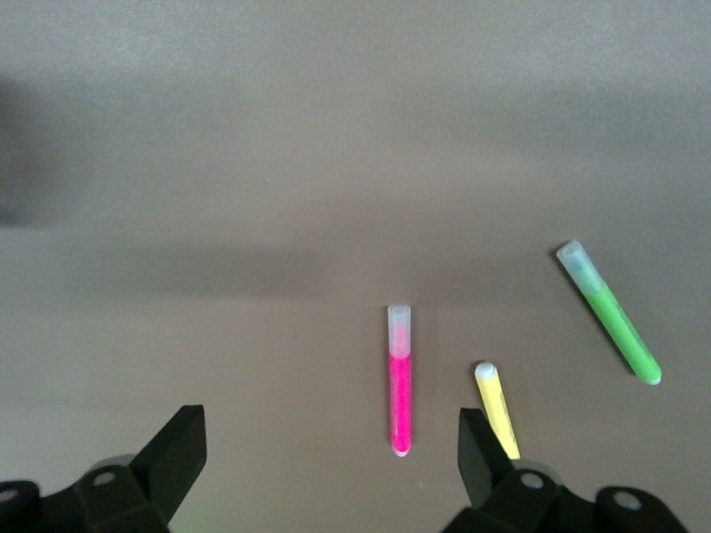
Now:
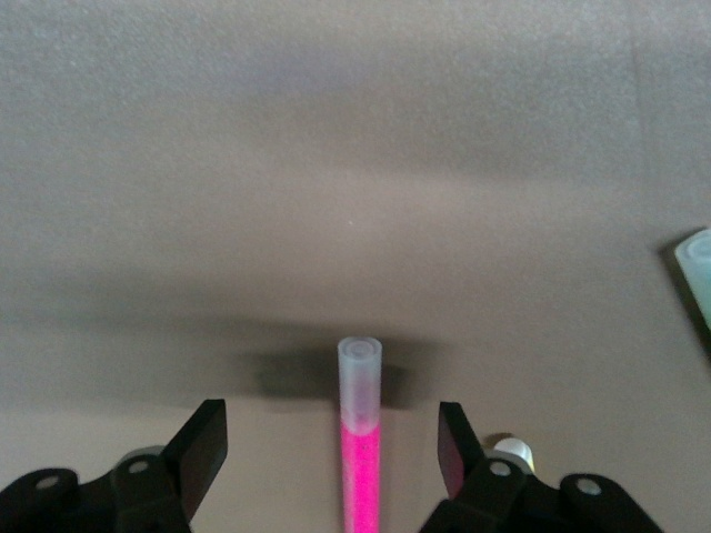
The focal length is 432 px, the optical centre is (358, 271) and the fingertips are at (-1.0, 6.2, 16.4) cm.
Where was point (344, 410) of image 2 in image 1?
[391, 344]
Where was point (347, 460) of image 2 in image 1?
[392, 375]
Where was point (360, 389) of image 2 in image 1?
[400, 332]
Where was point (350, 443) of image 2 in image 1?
[394, 364]
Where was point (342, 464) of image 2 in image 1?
[389, 378]
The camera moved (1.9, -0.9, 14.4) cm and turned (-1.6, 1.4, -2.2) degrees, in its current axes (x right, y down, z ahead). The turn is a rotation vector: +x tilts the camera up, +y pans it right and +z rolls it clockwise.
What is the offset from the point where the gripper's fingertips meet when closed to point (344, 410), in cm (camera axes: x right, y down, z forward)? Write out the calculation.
Match in image 1: (391, 344)
Lens distortion: small
Corrected for the turn = (391, 344) rotated by (1.6, -1.4, 2.2) degrees = (378, 333)
Shift in y = 333 - 410 = -77 px
Pixels from centre = 333 - 271 = 62 px
Depth = (focal length * move down - pixels from centre * move ahead) / shift = (432 * (-0.9) - 62 * 14.4) / (-77) = (-388.8 - 892.8) / (-77) = -1281.6 / (-77) = 16.6 cm
Right of the camera = (x - centre x) * depth / focal length = (344 - 358) * 16.6 / 432 = -0.5 cm
Down from the camera = (y - centre y) * depth / focal length = (410 - 271) * 16.6 / 432 = 5.3 cm
From the fingertips = (right, down, depth) - fingertips = (-0.5, 5.3, 16.6) - (-1.0, 6.2, 16.4) = (0.5, -0.9, 0.2) cm
Between the fingers? yes
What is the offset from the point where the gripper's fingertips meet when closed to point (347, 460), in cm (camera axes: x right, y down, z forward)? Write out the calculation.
Match in image 1: (392, 375)
Lens distortion: small
Corrected for the turn = (392, 375) rotated by (1.6, -1.4, 2.2) degrees = (377, 363)
Shift in y = 363 - 460 = -97 px
Pixels from centre = 363 - 271 = 92 px
Depth = (focal length * move down - pixels from centre * move ahead) / shift = (432 * (-0.9) - 92 * 14.4) / (-97) = (-388.8 - 1324.8) / (-97) = -1713.6 / (-97) = 17.7 cm
Right of the camera = (x - centre x) * depth / focal length = (347 - 358) * 17.7 / 432 = -0.5 cm
Down from the camera = (y - centre y) * depth / focal length = (460 - 271) * 17.7 / 432 = 7.7 cm
From the fingertips = (right, down, depth) - fingertips = (-0.5, 7.7, 17.7) - (-1.0, 6.2, 16.4) = (0.5, 1.5, 1.3) cm
Between the fingers? maybe
